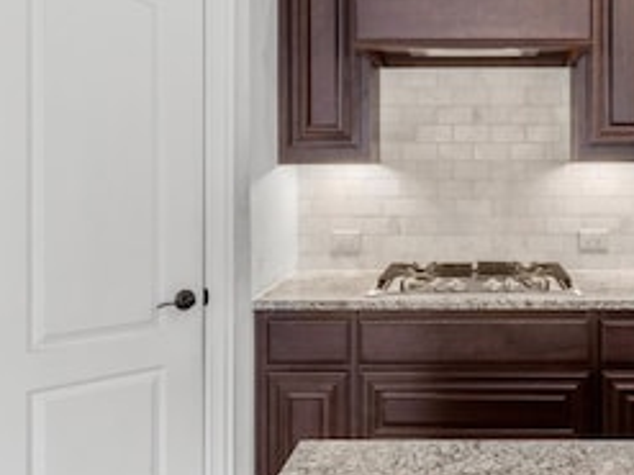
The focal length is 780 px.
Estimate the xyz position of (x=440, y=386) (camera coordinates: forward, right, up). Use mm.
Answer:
(2754, 445, -511)

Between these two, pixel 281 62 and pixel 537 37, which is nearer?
pixel 537 37

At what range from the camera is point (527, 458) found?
4.21 ft

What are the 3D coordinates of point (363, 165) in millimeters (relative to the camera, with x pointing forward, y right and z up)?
(3290, 211, 307)

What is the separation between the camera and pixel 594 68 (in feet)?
9.36

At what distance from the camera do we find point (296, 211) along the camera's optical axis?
11.2 ft

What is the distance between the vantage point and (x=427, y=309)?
274 centimetres

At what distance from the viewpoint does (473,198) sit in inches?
128

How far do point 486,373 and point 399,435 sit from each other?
1.22ft

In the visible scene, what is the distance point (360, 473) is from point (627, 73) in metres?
2.16

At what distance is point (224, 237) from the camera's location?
106 inches

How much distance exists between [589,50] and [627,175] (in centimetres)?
65

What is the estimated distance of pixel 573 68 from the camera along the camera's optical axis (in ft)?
9.72

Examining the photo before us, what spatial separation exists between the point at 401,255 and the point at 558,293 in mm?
820

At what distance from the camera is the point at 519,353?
2.69m

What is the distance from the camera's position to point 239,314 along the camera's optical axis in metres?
2.78

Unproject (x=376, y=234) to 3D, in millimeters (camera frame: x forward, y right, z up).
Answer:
(3349, 270, 18)

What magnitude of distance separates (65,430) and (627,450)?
1.75 meters

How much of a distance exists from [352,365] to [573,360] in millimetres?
772
